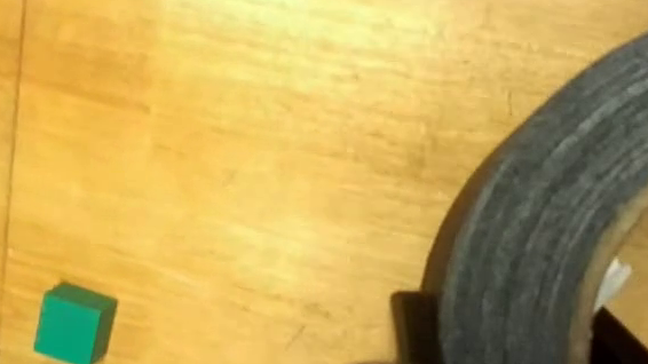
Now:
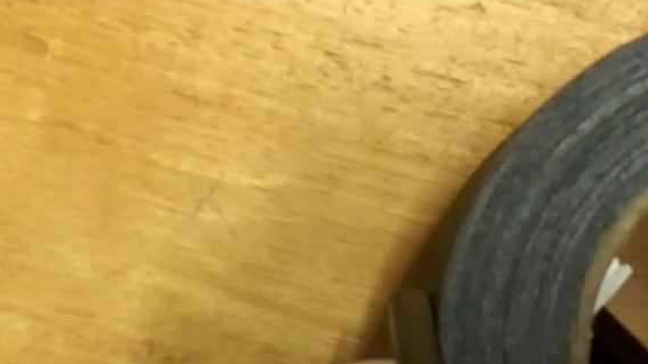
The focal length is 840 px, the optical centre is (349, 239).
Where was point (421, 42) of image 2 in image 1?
[329, 96]
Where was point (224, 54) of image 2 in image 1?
[233, 108]
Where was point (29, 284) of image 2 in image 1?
[152, 223]
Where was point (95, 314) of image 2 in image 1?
[184, 237]
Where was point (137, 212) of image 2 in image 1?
[199, 187]
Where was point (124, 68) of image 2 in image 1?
[187, 118]
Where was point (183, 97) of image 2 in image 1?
[216, 131]
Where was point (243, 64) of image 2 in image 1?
[242, 113]
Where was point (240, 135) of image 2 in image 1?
[244, 148]
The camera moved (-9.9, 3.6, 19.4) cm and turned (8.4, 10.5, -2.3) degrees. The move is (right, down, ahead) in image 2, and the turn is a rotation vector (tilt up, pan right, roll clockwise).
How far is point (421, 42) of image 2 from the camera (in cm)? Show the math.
In image 1: (329, 96)
Lens distortion: small
With the camera's turn undone = (329, 96) rotated by (-8.4, -10.5, 2.3) degrees = (177, 215)
Shift in x = 177 - 421 = -244 px
Pixels from centre = 177 - 349 = -172 px
Depth = (focal length · move right - pixels from centre · move ahead) / shift = (840 · (-9.9) - (-172) · 19.4) / (-244) = (-8316 - (-3336.8)) / (-244) = -4979.2 / (-244) = 20.4 cm
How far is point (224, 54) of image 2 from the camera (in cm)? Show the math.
In image 1: (233, 108)
Lens distortion: small
With the camera's turn undone = (233, 108) rotated by (-8.4, -10.5, 2.3) degrees = (76, 222)
Shift in y = 222 - 54 = 168 px
Pixels from centre = 222 - 239 = -17 px
Depth = (focal length · move down - pixels from centre · move ahead) / shift = (840 · 3.6 - (-17) · 19.4) / 168 = (3024 - (-329.8)) / 168 = 3353.8 / 168 = 20.0 cm
